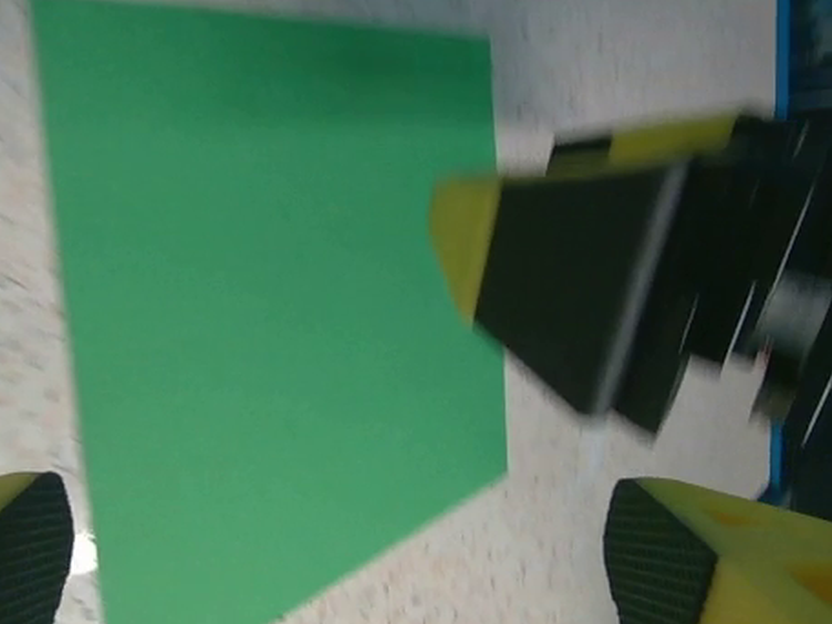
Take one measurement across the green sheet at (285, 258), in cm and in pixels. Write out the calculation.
Actual size ≈ 19.3 cm
Opposite edges: (257, 17), (325, 586)
Size in the image = √((325 - 257)² + (586 - 17)²) = 573 px
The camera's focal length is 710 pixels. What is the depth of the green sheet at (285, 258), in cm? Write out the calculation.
Distance = focal length × actual size / size in the image = 710 × 19.3 / 573 = 23.9 cm
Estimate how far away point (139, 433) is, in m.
0.197
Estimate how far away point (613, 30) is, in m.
0.381
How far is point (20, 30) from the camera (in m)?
0.170
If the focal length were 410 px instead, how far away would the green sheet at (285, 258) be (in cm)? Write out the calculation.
Distance = focal length × actual size / size in the image = 410 × 19.3 / 573 = 13.8 cm
